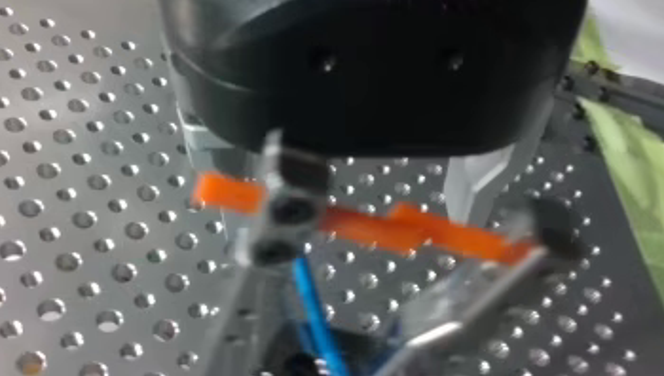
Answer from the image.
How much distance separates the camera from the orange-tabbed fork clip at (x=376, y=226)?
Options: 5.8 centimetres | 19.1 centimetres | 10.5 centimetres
5.8 centimetres
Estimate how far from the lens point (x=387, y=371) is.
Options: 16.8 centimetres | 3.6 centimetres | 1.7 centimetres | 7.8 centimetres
7.8 centimetres
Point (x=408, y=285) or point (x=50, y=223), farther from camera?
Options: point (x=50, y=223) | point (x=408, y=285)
point (x=408, y=285)
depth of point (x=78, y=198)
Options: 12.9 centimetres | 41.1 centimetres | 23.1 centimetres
23.1 centimetres
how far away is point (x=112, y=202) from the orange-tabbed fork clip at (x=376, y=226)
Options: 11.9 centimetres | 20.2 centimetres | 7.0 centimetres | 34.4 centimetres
20.2 centimetres
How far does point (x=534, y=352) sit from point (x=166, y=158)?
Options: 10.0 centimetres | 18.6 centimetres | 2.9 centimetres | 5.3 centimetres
18.6 centimetres
